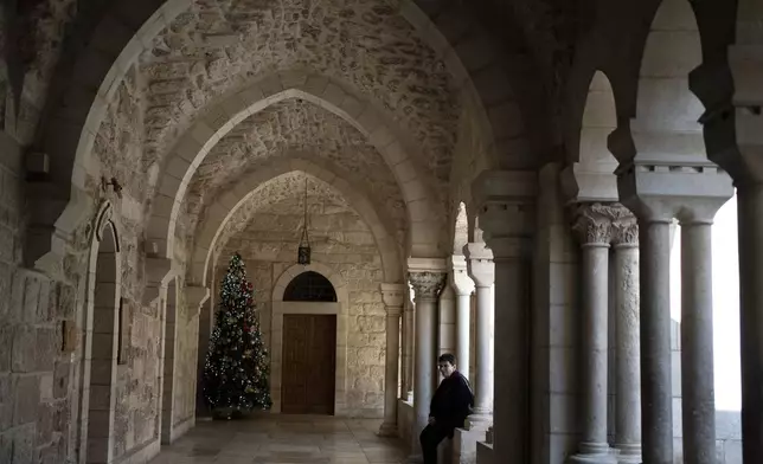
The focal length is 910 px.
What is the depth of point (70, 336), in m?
5.63
